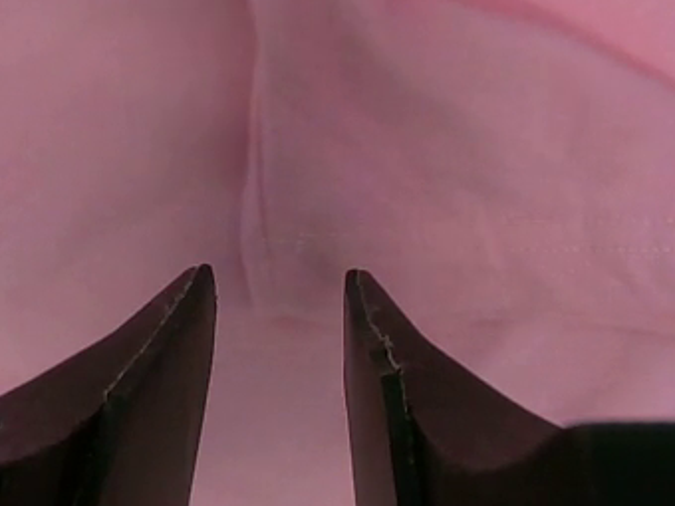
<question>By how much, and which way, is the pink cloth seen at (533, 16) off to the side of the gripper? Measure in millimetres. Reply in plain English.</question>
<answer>The left/right gap between the gripper fingers and the pink cloth seen at (533, 16) measures 54 millimetres right.</answer>
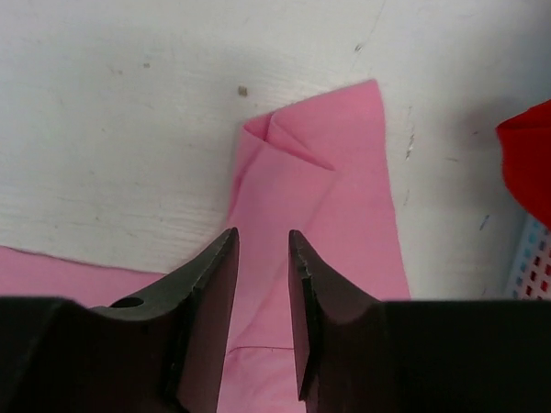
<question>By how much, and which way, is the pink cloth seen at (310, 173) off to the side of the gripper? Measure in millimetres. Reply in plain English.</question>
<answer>The left/right gap between the gripper fingers and the pink cloth seen at (310, 173) measures 27 millimetres right.</answer>
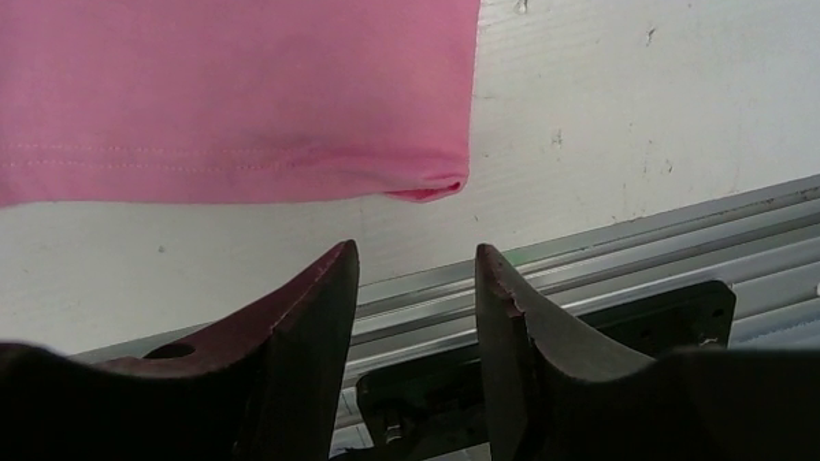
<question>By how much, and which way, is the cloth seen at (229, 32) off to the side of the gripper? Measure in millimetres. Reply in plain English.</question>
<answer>The left/right gap between the gripper fingers and the cloth seen at (229, 32) measures 59 millimetres left.</answer>
